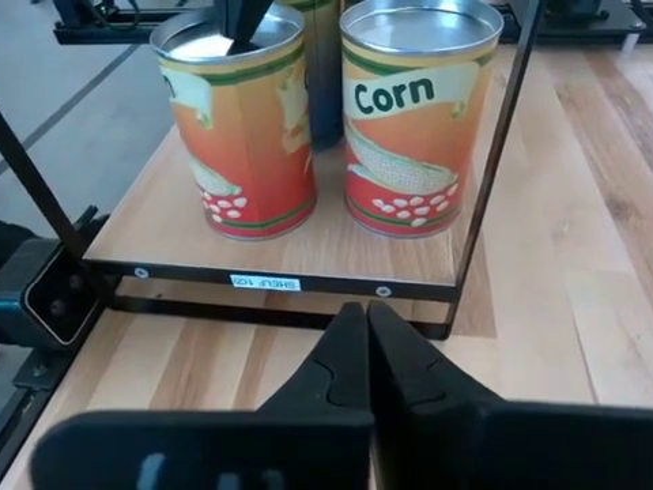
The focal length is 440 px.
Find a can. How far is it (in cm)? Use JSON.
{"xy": [419, 42], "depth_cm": 18.0}
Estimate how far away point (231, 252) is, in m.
0.234
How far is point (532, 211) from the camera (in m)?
0.309
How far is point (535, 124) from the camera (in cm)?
38.4
